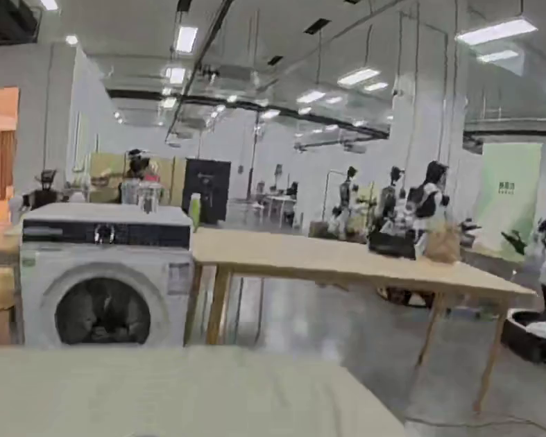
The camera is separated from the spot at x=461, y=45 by 6.28m.
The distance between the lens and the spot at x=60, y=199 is 2.45m.
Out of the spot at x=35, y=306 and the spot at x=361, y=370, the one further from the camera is the spot at x=361, y=370.
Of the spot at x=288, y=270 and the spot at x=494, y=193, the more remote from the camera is the spot at x=494, y=193.
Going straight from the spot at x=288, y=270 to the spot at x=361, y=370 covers 1.32m.
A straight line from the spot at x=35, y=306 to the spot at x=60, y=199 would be 1.50m long.
